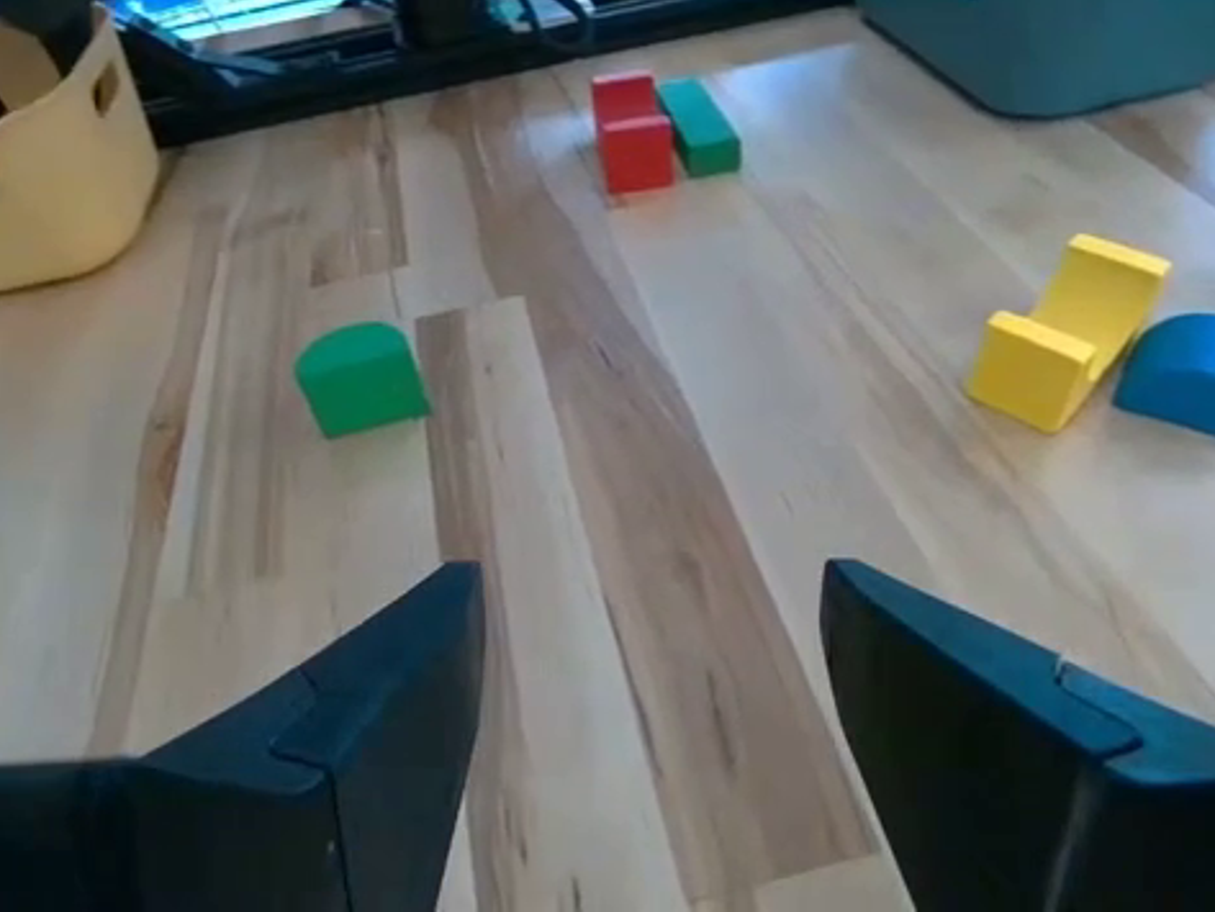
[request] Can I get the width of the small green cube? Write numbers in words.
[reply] four centimetres
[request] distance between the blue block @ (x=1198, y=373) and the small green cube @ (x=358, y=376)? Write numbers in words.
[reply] twenty-five centimetres
